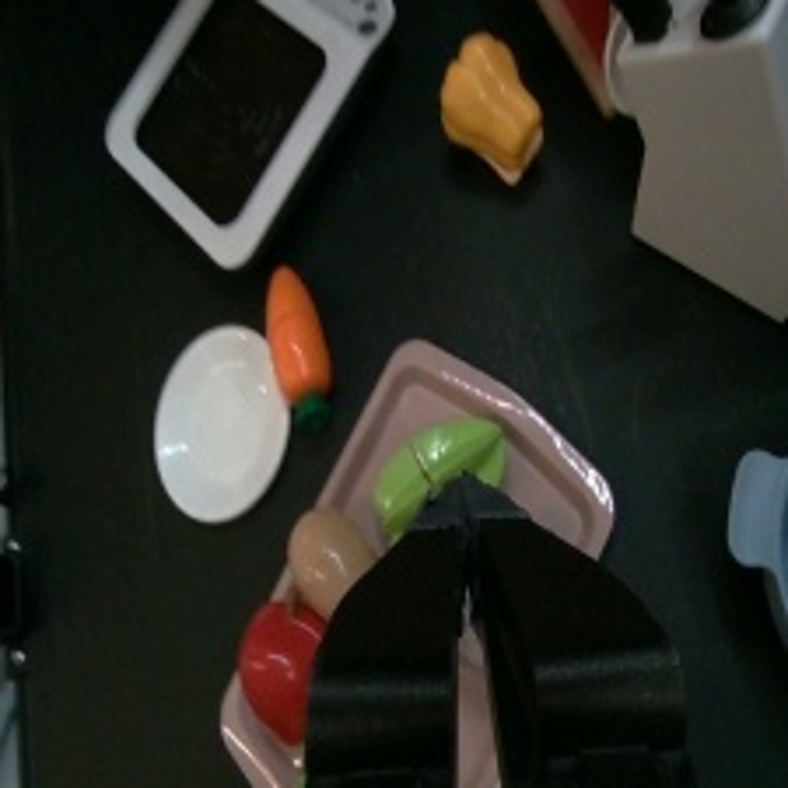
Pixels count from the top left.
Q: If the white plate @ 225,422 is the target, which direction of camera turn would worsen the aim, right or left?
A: right
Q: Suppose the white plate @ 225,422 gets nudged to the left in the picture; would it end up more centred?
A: no
